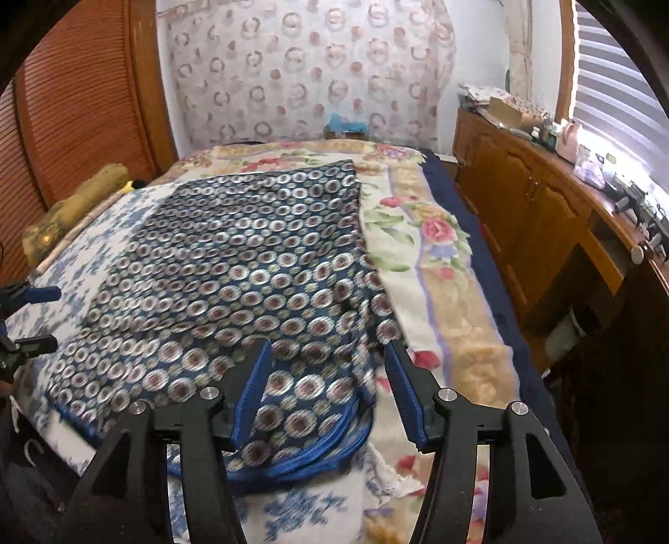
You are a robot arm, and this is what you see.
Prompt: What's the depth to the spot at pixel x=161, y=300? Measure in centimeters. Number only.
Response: 18.5

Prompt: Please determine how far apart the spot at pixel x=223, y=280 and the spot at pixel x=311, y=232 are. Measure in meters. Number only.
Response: 0.089

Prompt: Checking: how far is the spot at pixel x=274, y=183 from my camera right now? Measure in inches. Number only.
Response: 11.4

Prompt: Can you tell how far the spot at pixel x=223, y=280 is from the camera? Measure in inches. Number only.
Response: 7.9

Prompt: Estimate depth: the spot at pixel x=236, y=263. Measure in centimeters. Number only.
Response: 21.5

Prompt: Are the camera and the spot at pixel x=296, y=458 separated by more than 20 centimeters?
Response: no

